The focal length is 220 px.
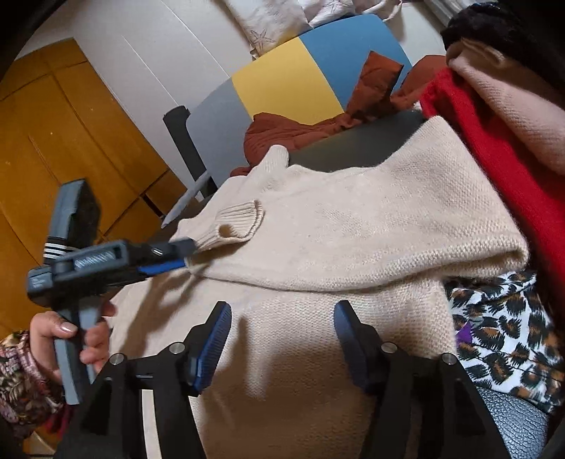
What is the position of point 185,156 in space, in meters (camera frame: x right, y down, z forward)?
(-0.605, -0.550, 1.162)

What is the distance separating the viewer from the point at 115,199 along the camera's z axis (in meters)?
0.98

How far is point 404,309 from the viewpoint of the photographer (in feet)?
0.33

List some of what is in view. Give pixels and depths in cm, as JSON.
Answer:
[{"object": "sweater", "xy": [318, 353], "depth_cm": 11.6}, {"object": "cuff", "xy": [240, 222], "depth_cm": 23.6}, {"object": "folded sleeve", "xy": [388, 230], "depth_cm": 13.5}]

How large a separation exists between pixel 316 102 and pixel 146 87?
1.17 m

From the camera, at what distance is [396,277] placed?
107mm

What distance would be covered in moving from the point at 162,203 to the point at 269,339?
1.47m

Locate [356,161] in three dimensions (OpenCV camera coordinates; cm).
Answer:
(9.9, -11.6, 26.8)

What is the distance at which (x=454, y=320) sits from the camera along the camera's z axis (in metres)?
0.09

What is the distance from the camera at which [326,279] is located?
13.7cm

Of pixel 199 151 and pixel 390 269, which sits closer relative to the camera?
pixel 390 269

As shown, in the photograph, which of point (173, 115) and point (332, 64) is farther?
point (173, 115)

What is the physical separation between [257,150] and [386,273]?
2.200 ft

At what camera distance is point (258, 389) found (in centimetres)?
11.5

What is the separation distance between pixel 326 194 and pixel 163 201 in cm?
143.8

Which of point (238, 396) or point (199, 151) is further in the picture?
point (199, 151)

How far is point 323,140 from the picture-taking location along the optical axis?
395 mm

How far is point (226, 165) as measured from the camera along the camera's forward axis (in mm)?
1034
